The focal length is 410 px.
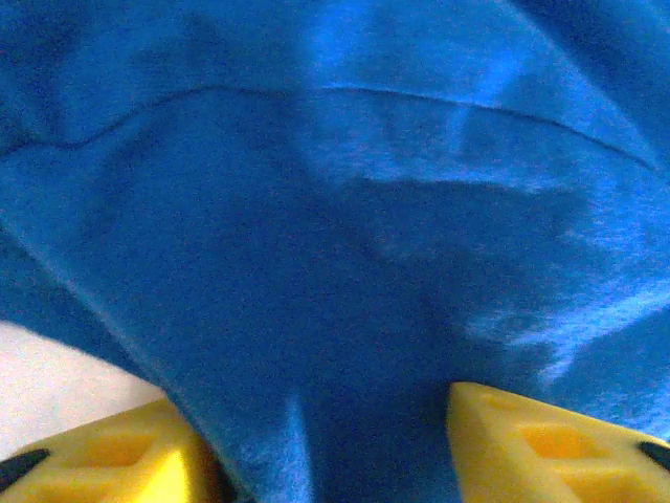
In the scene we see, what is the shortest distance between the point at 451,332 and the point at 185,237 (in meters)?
0.060

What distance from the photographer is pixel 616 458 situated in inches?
2.37

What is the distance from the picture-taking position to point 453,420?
3.42 inches

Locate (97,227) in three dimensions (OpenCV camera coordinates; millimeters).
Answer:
(-45, -4, 78)

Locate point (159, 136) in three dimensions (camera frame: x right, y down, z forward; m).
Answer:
(-0.035, -0.023, 0.082)

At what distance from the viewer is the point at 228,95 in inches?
3.34

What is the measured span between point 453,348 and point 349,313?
0.082ft

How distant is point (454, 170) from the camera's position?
91mm

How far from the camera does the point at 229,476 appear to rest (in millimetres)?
82

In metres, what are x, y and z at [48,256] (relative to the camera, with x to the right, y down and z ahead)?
(-0.055, 0.001, 0.079)

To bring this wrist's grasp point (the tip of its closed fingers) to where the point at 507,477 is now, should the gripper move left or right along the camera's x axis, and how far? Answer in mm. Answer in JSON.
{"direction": "right", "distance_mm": 24}

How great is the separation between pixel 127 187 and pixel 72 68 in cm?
2.5

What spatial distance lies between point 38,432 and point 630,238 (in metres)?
0.138

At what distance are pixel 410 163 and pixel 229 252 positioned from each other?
43 millimetres

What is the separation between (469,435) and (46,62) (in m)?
0.107

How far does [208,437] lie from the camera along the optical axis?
0.243 feet

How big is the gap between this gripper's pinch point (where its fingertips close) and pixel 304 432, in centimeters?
1.1

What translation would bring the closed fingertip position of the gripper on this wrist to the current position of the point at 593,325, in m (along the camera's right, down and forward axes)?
(0.059, -0.017, 0.002)

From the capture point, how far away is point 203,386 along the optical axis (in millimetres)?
80

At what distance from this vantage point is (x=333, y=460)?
3.50 inches

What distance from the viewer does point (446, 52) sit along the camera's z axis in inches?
3.57
